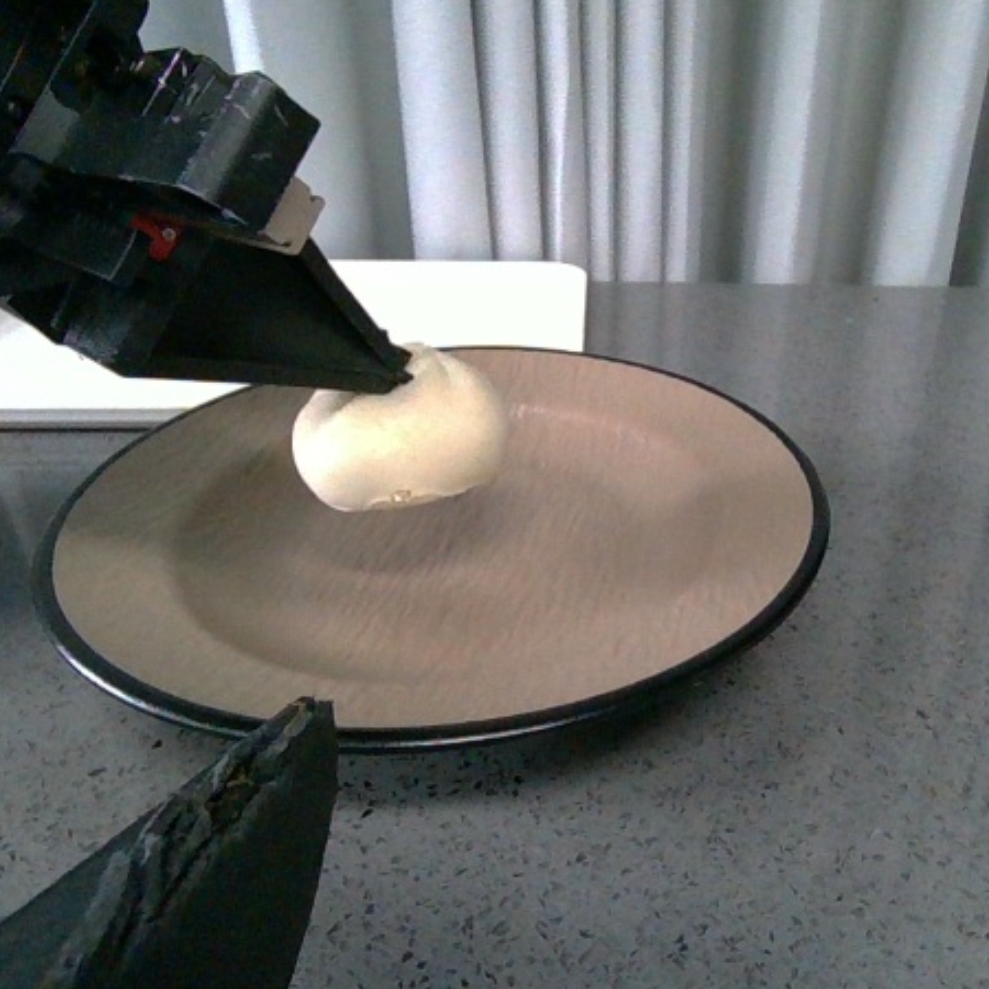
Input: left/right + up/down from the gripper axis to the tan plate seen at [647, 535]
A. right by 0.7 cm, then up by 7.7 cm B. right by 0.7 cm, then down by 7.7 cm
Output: B.
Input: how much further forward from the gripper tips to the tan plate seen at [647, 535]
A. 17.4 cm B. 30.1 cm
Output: A.
